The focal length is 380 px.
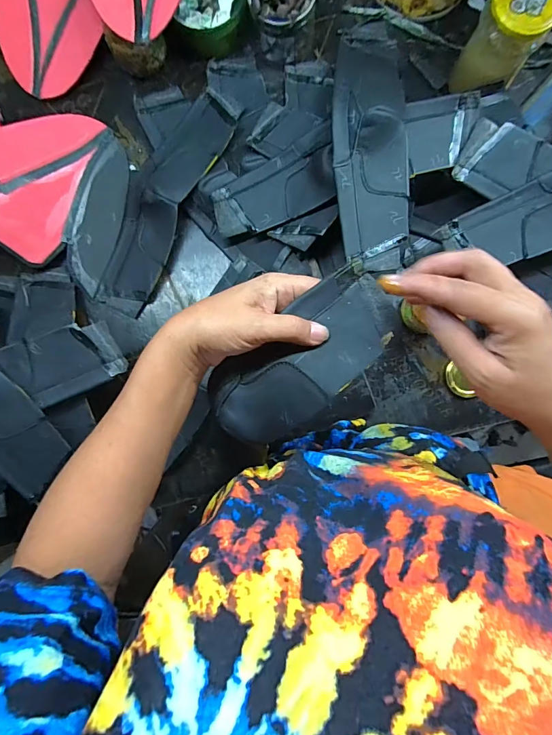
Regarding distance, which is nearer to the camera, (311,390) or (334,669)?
(334,669)

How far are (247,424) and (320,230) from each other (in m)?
0.277

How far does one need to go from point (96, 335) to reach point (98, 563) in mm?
271

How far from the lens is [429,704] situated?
0.512 feet

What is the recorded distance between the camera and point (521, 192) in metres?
0.447

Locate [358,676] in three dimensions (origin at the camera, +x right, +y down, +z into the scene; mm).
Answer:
(36, 134, 169)

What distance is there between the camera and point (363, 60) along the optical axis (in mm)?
472

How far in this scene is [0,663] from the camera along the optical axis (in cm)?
21.4

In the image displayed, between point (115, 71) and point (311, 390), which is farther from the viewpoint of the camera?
point (115, 71)

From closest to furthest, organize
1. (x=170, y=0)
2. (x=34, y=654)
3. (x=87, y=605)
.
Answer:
(x=34, y=654), (x=87, y=605), (x=170, y=0)

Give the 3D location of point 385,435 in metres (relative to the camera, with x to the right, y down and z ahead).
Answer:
(0.129, 0.080, 0.450)

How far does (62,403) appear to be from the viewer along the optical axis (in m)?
0.458

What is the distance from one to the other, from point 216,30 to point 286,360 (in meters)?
0.483

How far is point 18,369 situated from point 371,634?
44.8cm

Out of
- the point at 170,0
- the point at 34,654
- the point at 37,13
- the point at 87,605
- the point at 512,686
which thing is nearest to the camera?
the point at 512,686

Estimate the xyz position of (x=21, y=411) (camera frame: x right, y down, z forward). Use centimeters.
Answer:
(-28.7, 5.0, 43.9)

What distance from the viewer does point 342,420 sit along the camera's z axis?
0.504m

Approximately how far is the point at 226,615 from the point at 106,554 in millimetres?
145

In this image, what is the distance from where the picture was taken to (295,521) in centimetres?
25.8

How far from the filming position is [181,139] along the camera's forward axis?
0.527 meters

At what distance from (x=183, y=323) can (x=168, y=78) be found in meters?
0.460

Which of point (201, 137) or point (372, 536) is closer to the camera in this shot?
point (372, 536)

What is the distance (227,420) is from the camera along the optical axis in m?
0.341
